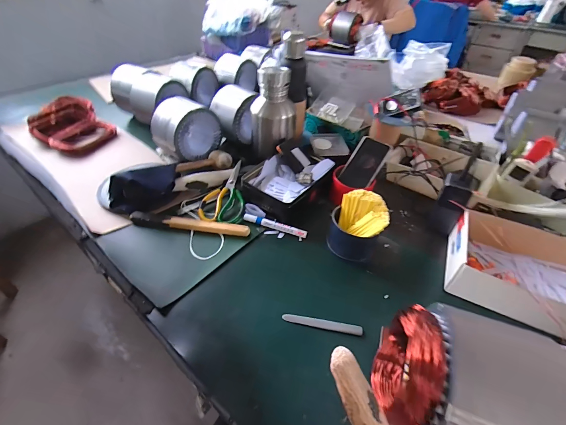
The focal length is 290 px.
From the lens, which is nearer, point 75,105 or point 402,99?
point 402,99

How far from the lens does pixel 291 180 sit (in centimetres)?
71.8

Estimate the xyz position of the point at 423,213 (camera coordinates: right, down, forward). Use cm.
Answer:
(35.4, 0.2, 72.9)

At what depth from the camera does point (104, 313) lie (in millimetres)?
1145

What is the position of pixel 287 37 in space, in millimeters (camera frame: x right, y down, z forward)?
(13, -457, 757)

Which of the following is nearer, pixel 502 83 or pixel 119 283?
pixel 119 283

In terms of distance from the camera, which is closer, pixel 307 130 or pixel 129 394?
pixel 307 130

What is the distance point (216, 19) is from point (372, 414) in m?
1.63

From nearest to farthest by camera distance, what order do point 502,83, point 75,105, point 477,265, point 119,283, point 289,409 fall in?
point 289,409 → point 119,283 → point 477,265 → point 75,105 → point 502,83

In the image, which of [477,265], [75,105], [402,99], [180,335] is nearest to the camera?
[180,335]

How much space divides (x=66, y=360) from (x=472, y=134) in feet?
5.66

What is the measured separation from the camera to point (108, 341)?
1.15 meters

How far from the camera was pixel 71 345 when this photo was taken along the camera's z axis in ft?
3.69

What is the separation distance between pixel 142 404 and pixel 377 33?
70.31 inches

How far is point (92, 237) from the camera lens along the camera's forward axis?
594 millimetres

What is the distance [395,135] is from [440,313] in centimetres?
63.3

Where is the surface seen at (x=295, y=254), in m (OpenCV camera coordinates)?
(0.027, 0.087, 0.602)

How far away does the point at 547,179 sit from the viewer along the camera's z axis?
66.4 cm

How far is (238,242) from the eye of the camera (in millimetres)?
605

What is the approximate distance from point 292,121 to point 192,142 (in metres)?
0.27

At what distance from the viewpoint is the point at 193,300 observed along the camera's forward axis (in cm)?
50.2

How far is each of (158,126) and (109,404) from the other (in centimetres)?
105.5

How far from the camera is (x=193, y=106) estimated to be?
2.449 feet
